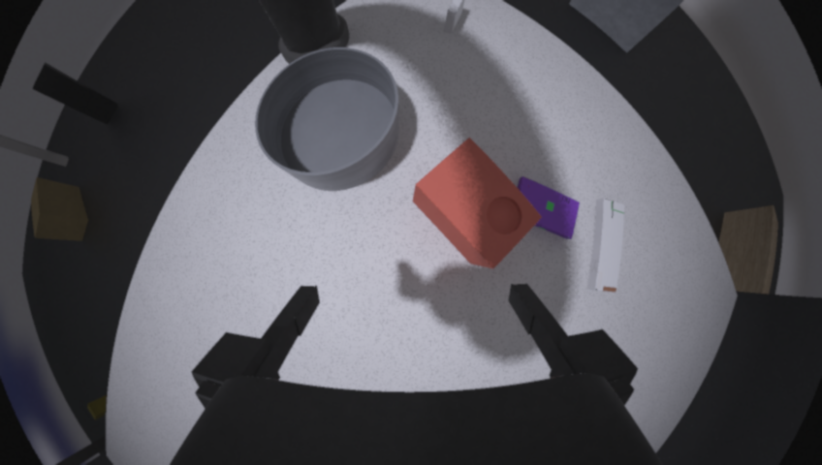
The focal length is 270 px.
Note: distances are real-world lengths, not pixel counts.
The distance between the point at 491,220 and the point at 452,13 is 249 mm.
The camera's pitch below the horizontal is 86°.
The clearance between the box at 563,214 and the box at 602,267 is 33 mm.
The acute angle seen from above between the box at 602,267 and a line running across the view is 80°.
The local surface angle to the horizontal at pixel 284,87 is 90°.
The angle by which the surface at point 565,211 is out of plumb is 90°.
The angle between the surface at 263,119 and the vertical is 0°.
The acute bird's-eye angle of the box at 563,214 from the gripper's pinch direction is 19°.
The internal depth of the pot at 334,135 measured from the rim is 54 mm.
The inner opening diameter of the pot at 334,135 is 126 mm.
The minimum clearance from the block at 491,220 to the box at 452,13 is 183 mm.
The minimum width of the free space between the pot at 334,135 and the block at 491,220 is 44 mm.
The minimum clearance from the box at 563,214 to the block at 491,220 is 7 mm.
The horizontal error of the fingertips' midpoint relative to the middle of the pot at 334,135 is 161 mm.
